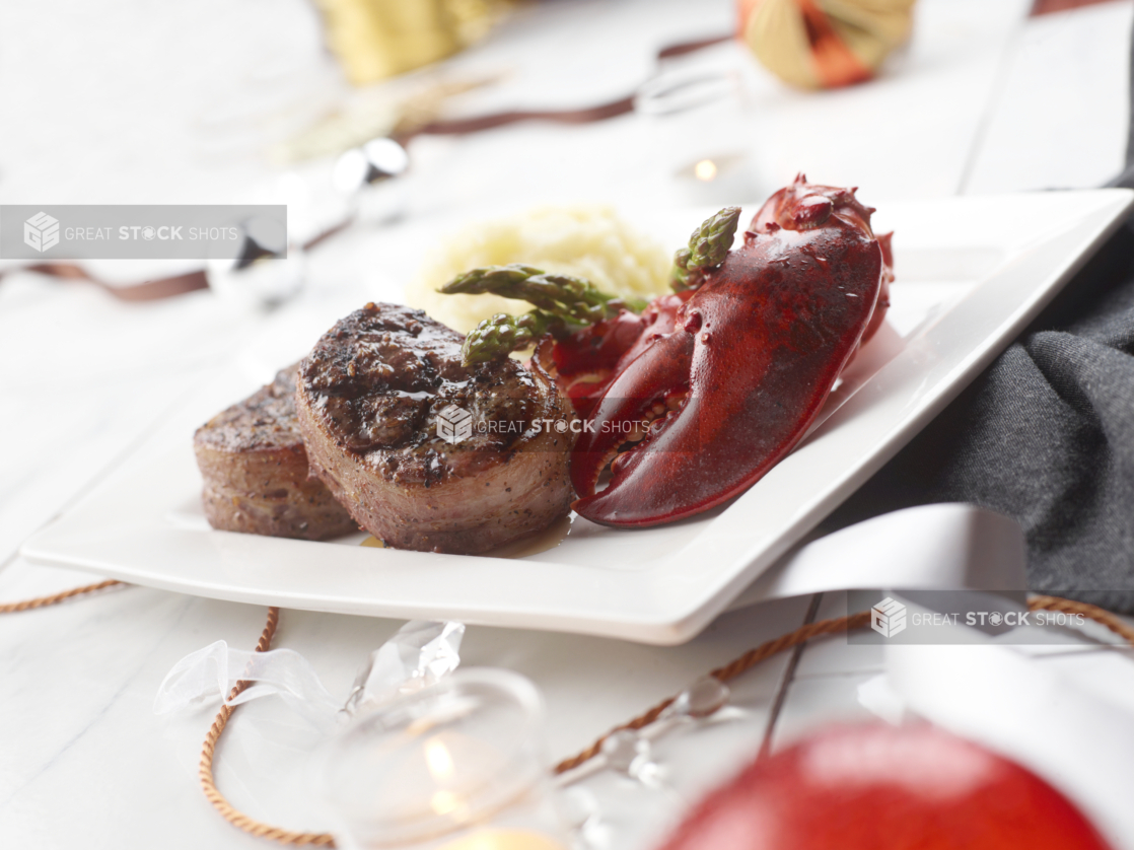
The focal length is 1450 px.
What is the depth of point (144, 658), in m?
0.397
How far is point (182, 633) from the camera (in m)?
0.403
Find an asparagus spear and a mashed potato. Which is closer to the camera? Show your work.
Asparagus spear: pixel (538, 292), depth ≈ 41.9 cm
Mashed potato: pixel (547, 252), depth ≈ 48.3 cm
Compare the depths: 41.9 < 48.3
Closer: asparagus spear
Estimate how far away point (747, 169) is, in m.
0.622
